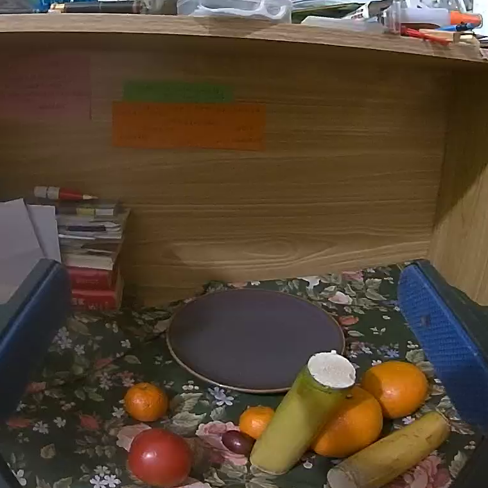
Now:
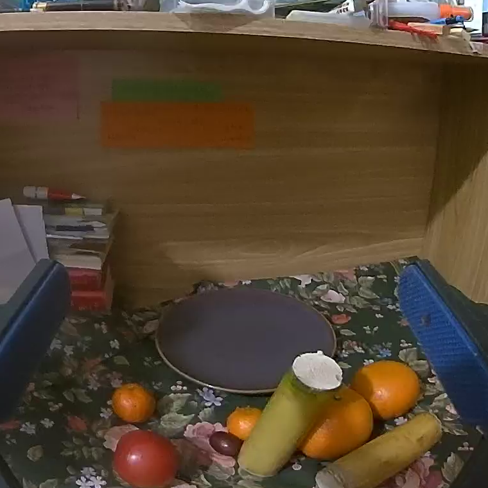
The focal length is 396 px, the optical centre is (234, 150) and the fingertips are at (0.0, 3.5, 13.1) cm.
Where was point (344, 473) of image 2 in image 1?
[355, 470]
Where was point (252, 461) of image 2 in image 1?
[264, 459]
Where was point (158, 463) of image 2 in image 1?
[172, 461]
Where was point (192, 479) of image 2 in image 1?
[206, 477]
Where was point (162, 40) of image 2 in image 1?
[177, 42]
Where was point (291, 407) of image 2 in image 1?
[304, 406]
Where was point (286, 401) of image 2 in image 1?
[298, 400]
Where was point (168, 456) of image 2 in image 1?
[181, 455]
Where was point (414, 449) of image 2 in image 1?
[423, 447]
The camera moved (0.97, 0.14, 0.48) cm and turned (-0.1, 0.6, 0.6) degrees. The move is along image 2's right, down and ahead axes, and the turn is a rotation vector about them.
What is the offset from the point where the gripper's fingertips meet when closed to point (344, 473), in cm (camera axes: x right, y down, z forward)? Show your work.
In image 1: (355, 470)
Lens distortion: too large to triangulate
Depth by eye ≈ 18.9 cm
Right of the camera ≈ 7.3 cm
Down from the camera ≈ 21.4 cm
From the fingertips = (right, down, depth) - fingertips = (7.3, 21.4, 18.9) - (0.0, 3.5, 13.1) = (7.3, 17.9, 5.8) cm
Between the fingers? no
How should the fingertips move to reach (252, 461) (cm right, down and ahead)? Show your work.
In image 1: (264, 459)
Lens distortion: too large to triangulate
Depth by eye ≈ 22.3 cm
Right of the camera ≈ 1.3 cm
Down from the camera ≈ 22.7 cm
From the fingertips = (right, down, depth) - fingertips = (1.3, 22.7, 22.3) - (0.0, 3.5, 13.1) = (1.3, 19.2, 9.2) cm
Between the fingers? no
